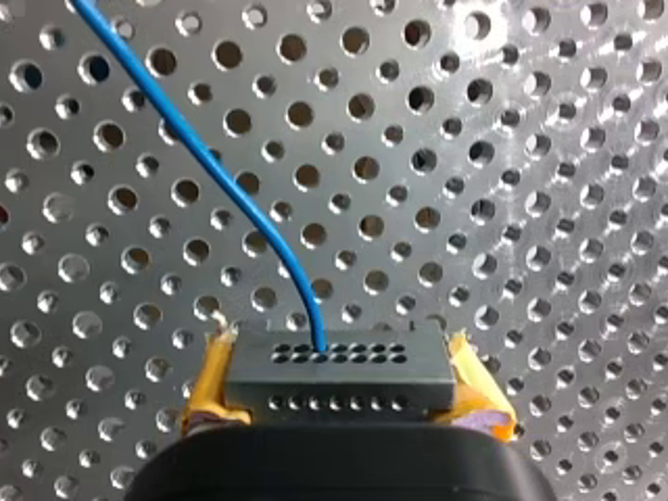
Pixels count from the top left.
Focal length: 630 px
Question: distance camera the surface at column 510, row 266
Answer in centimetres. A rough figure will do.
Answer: Close to 23 centimetres.

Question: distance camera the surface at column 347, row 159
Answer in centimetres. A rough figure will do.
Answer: Close to 21 centimetres.

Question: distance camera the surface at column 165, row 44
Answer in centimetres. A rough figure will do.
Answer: Close to 19 centimetres.

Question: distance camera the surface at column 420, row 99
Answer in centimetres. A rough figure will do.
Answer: Close to 22 centimetres.

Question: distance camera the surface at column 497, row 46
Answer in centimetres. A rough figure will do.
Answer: Close to 21 centimetres.

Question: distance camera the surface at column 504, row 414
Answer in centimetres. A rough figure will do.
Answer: Close to 12 centimetres.

